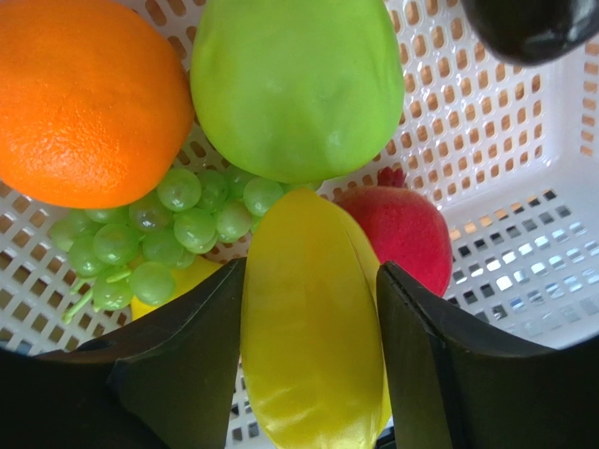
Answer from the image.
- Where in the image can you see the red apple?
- (405, 229)
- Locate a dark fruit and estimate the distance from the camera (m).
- (536, 23), 0.146 m
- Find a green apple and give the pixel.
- (296, 85)
